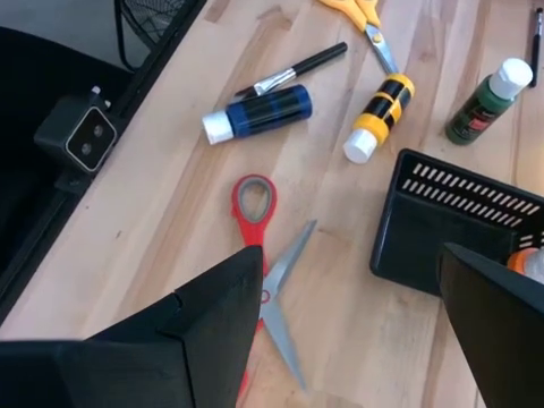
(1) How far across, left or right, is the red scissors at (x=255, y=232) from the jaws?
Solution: Left: 6.8 centimetres.
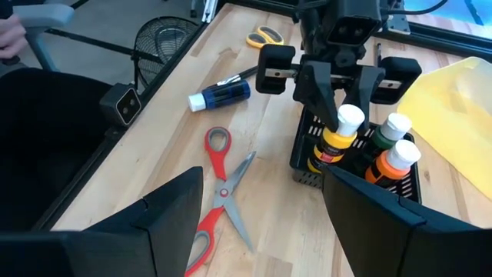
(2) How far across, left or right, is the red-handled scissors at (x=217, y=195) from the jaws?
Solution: Left: 4.4 centimetres.
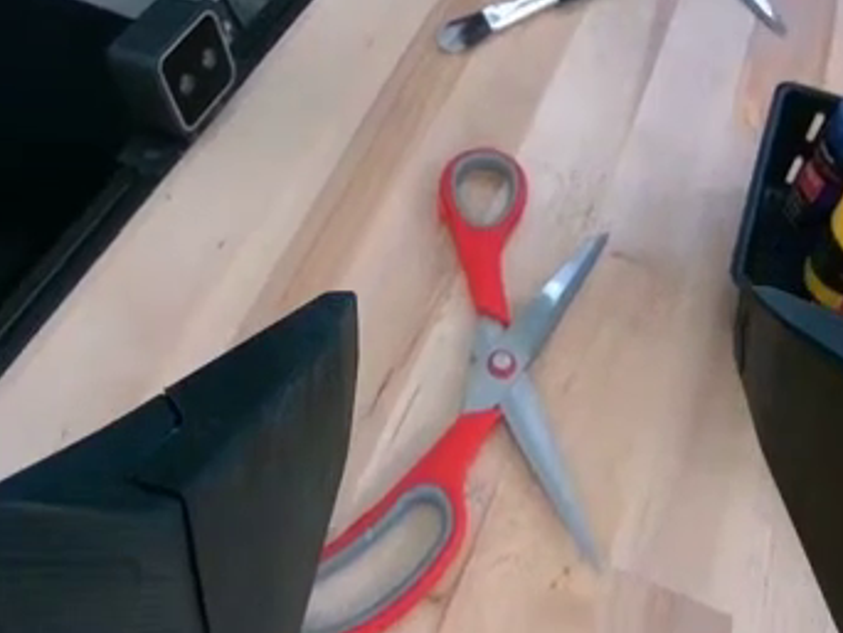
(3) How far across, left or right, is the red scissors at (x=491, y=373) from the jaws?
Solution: Left: 1.0 centimetres.
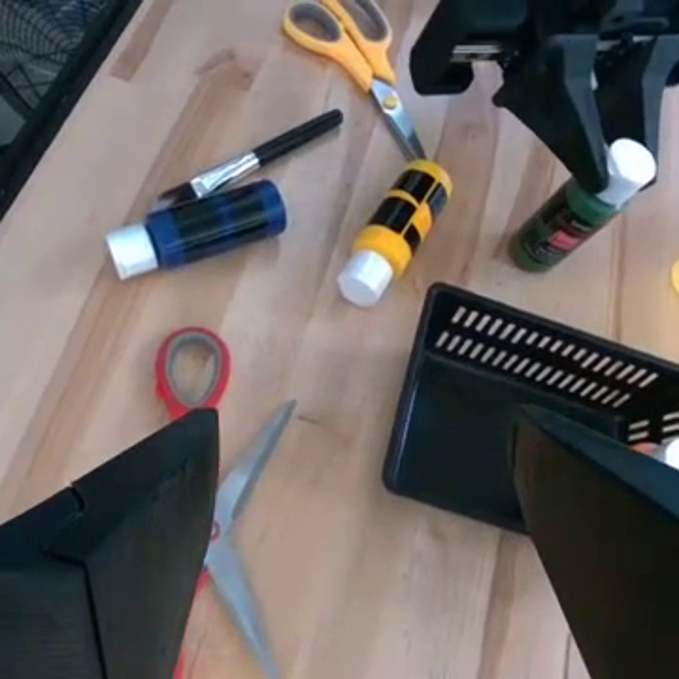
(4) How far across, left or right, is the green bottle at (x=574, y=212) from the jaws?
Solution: Right: 12.8 centimetres.
